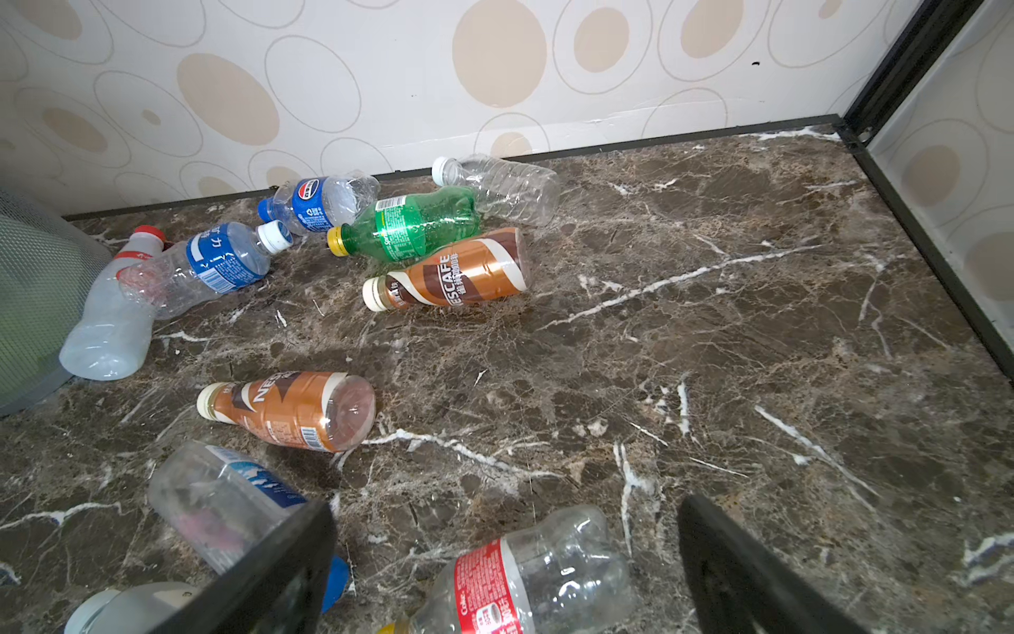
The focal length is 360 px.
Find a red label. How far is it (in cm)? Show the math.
Position in the image: (487, 613)
Opposite edges: (456, 598), (508, 586)
Apparent size = √((508 − 456)² + (598 − 586)²) = 53 px
True size ≈ 3.1 cm
Distance = focal length × true size ÷ apparent size = 360 × 3.1 ÷ 53 = 21.1 cm
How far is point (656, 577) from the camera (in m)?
0.241
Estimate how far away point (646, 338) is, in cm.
31.9
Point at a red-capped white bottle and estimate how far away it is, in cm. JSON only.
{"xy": [103, 353], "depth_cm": 33.1}
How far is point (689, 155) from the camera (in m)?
0.416
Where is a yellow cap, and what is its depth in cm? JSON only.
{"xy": [336, 243], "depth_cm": 37.5}
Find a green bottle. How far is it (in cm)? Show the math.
Position in the image: (417, 223)
Opposite edges: (328, 243), (476, 212)
Apparent size = √((476 − 328)² + (243 − 212)²) = 151 px
True size ≈ 16.1 cm
Distance = focal length × true size ÷ apparent size = 360 × 16.1 ÷ 151 = 38.4 cm
